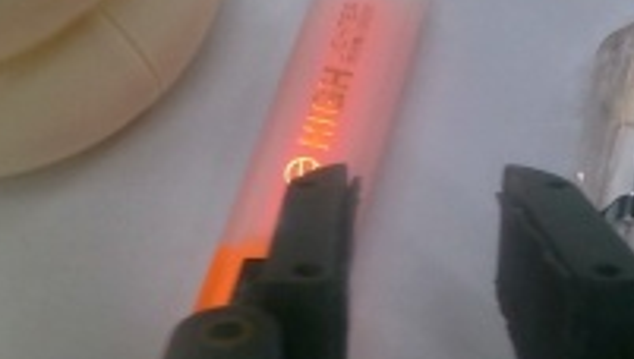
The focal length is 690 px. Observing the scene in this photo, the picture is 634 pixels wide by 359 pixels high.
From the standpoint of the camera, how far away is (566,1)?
16.0 cm

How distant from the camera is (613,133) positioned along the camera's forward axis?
13.4cm

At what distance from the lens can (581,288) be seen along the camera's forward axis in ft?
0.23

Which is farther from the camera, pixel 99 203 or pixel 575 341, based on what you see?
pixel 99 203

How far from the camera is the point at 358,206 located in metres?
0.14

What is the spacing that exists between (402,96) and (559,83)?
3.5cm

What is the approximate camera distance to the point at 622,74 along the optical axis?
0.14 metres

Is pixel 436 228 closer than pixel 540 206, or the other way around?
pixel 540 206

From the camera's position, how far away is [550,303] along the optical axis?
7.6cm

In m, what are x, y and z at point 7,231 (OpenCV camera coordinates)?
(-0.064, 0.011, 0.148)

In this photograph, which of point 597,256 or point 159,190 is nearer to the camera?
point 597,256

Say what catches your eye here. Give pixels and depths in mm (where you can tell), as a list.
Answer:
- clear pen (629, 99)
- orange highlighter (345, 86): 140 mm

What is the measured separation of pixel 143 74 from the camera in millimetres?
141

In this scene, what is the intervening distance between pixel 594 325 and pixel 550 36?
102 millimetres

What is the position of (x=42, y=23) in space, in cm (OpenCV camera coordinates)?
(-4.6, -2.6, 11.9)

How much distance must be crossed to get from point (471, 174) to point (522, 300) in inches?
2.26

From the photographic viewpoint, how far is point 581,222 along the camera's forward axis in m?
0.08
